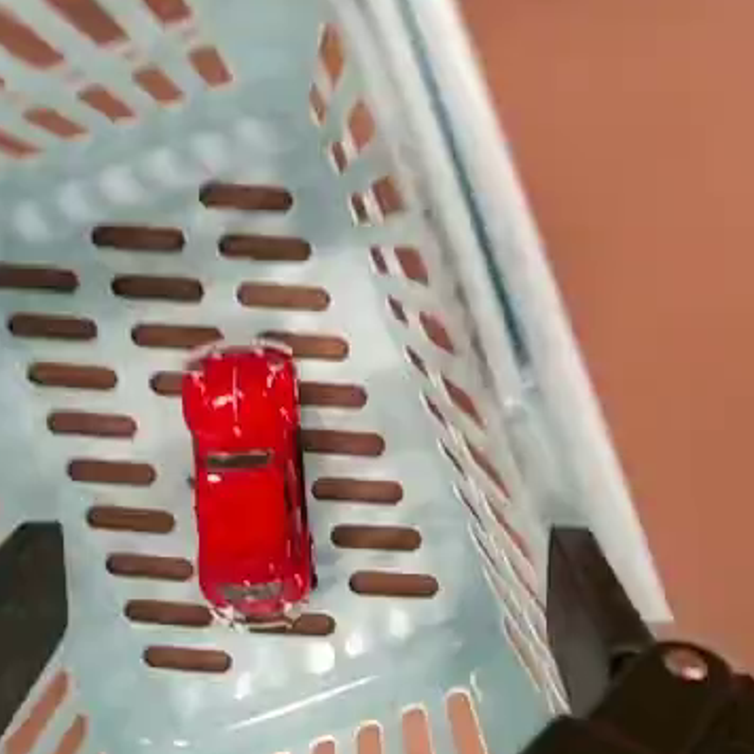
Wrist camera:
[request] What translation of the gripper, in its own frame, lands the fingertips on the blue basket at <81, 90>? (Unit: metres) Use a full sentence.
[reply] In the gripper's frame, the offset from the fingertips to the blue basket at <81, 90> is 0.083 metres left, 0.095 metres up and 0.123 metres forward.
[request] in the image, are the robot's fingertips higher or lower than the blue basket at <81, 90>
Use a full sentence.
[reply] The robot's fingertips are lower in the image.
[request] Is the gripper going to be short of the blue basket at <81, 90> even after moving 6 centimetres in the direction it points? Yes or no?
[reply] yes
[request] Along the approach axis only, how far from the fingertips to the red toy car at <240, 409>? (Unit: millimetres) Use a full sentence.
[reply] For the fingertips to be even with the red toy car at <240, 409>, the arm must advance 150 millimetres.
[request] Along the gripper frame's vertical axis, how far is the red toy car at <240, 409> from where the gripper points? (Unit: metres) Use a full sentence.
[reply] The up/down offset of the red toy car at <240, 409> from the tool axis, in the gripper's own frame, is 0.020 metres down.
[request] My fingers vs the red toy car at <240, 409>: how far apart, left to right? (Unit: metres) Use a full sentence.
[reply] Laterally, the red toy car at <240, 409> lies away from the gripper tips by 0.037 metres left.
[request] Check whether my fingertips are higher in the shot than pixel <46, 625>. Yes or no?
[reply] Yes.
